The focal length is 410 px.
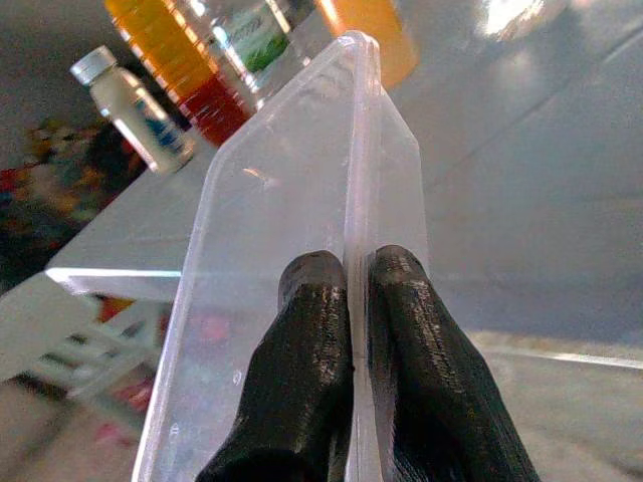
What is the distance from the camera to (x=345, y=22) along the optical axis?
0.281 meters

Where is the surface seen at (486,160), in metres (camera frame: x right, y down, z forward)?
(0.073, -0.035, 0.178)

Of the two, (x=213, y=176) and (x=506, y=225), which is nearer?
(x=506, y=225)

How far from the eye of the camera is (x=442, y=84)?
9.95 inches

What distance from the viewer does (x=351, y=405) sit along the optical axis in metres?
0.064

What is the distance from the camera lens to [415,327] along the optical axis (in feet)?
0.216

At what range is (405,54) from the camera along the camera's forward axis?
28.7 cm

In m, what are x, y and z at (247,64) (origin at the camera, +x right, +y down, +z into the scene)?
(-0.063, -0.147, 0.338)

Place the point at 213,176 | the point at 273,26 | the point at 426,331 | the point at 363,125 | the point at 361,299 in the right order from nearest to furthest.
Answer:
the point at 426,331, the point at 361,299, the point at 363,125, the point at 213,176, the point at 273,26

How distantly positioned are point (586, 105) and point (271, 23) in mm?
252

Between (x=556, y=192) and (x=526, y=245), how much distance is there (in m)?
0.027

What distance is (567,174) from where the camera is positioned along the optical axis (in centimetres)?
15.1

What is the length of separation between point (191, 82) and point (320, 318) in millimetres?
383

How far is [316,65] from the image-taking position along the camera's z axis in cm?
16.1

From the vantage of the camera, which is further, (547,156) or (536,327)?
(547,156)

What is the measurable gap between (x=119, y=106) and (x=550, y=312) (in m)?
0.446

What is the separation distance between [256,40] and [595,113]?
0.257 metres

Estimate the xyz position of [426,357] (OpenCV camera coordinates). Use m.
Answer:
(0.016, 0.018, 0.062)

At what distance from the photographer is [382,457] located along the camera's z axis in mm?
73

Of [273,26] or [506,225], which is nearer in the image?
[506,225]

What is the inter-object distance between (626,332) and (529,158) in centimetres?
8.3

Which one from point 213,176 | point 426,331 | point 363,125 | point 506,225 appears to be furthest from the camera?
point 213,176

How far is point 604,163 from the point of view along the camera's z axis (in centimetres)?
14.5
